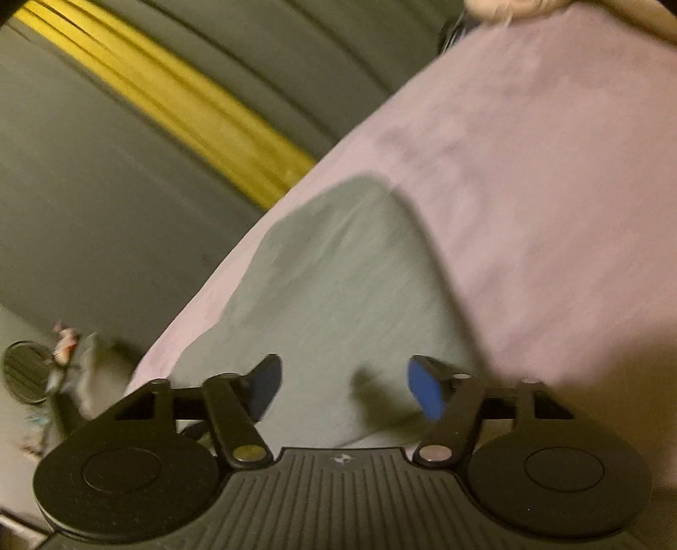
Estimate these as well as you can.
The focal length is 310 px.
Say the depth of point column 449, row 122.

32.8 centimeters.

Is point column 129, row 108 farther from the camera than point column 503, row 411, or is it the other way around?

Point column 129, row 108.

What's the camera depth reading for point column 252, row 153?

111.9 centimeters.

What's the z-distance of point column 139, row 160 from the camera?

103.0 centimeters.

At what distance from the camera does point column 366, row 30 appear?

90.7 centimeters.

